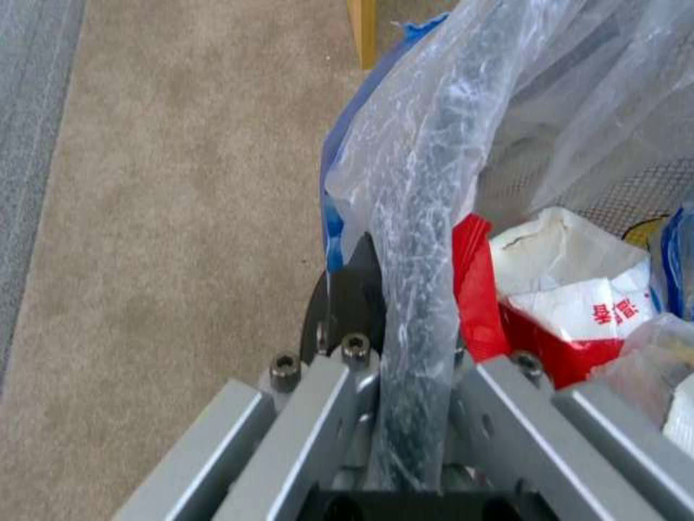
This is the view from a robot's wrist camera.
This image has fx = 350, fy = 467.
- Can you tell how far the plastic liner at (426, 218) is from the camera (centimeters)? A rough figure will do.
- Around 9 cm.
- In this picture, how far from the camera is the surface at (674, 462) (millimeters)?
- Maybe 62 mm.
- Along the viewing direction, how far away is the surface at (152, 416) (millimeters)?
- Around 423 mm.
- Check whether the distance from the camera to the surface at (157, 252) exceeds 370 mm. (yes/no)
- yes
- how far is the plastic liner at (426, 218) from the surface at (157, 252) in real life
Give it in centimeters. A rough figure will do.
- Around 51 cm, point to point.
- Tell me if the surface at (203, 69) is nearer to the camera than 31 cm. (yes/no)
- no
